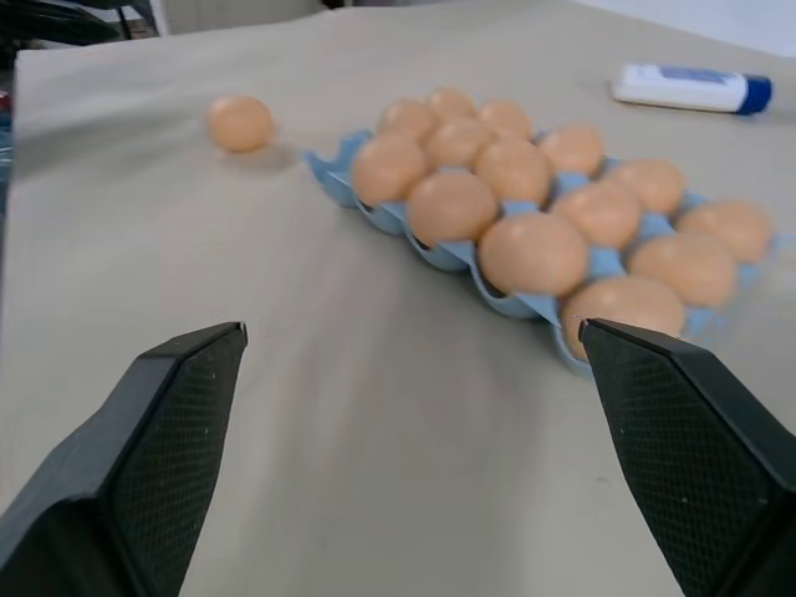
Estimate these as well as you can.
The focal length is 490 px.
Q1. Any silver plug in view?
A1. No.

Q2. Give the pixel coordinates of the carton.
A2. (333, 178)

